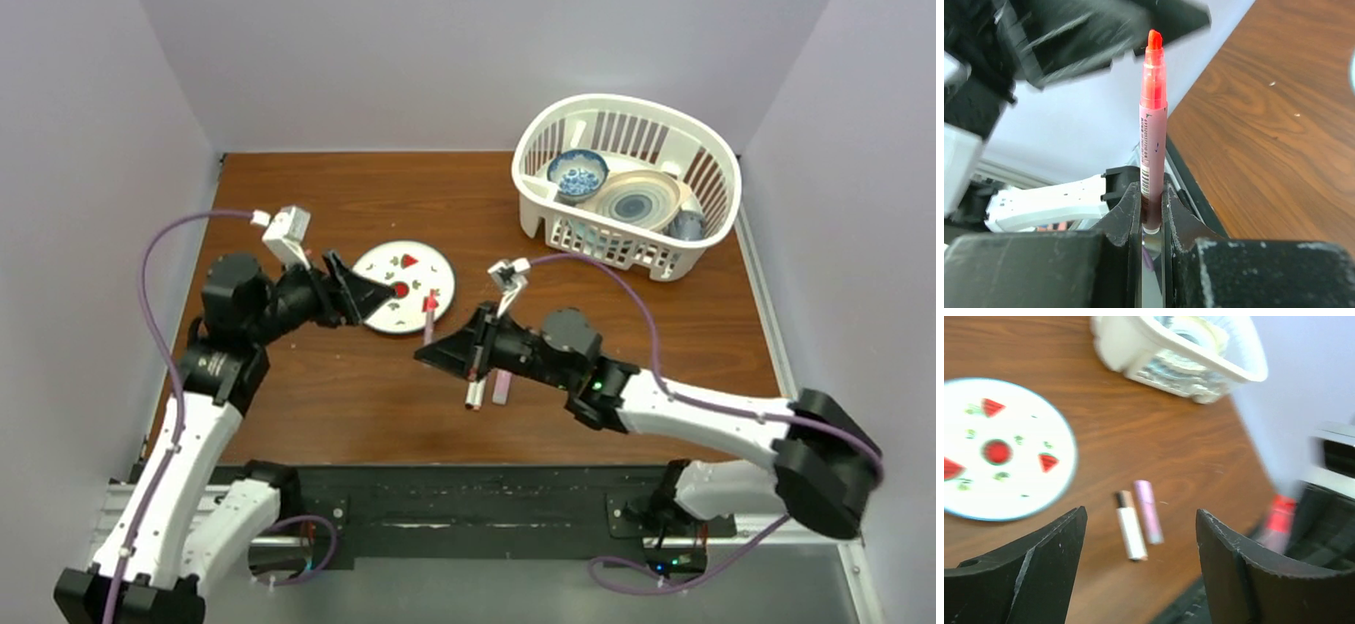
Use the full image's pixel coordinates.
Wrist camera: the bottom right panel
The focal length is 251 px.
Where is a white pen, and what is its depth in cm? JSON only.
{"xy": [1131, 533], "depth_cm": 42.6}
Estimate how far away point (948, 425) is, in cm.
31.8
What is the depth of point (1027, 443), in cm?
37.0
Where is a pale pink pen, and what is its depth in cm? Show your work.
Location: (1148, 520)
Endpoints: (1141, 479), (1155, 544)
Size in pixels = √((1155 - 1141)² + (544 - 479)²) = 66 px
True size ≈ 11.9 cm
Distance from the camera = focal length · true size / size in pixels = 251 · 11.9 / 66 = 45.3 cm
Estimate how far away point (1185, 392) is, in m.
0.609
